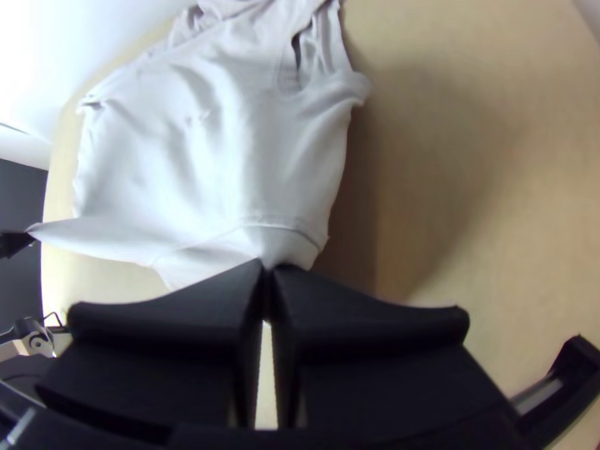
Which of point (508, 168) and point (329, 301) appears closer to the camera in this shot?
point (329, 301)

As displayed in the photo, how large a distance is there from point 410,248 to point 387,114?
116 mm

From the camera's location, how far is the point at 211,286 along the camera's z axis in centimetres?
6.9

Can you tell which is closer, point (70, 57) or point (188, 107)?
point (188, 107)

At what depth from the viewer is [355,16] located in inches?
9.73

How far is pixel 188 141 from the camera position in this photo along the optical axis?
0.312m

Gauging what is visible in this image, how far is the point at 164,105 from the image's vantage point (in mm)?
348

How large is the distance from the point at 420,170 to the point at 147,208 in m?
0.318

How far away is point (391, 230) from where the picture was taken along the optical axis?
0.225 m

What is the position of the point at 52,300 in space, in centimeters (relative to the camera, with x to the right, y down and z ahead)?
(-63.1, 22.7, 52.4)

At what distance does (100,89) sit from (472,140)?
67.8cm

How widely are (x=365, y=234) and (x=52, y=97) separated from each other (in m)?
0.961

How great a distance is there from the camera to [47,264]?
54.7cm

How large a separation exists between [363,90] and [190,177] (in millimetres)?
206

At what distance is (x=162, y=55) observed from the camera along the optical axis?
1.235 ft

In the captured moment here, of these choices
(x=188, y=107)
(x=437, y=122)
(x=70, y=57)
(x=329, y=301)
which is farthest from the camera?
(x=70, y=57)

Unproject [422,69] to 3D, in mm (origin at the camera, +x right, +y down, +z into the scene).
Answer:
(117, -137, 217)

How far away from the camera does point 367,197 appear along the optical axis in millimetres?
235

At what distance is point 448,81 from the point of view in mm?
207

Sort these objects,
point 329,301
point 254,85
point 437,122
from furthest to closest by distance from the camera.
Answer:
point 254,85 → point 437,122 → point 329,301

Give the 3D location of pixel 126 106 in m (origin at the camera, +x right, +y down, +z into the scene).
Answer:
(-0.301, -0.203, 0.401)

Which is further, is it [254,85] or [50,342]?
[50,342]

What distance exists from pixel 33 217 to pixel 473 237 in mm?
1968
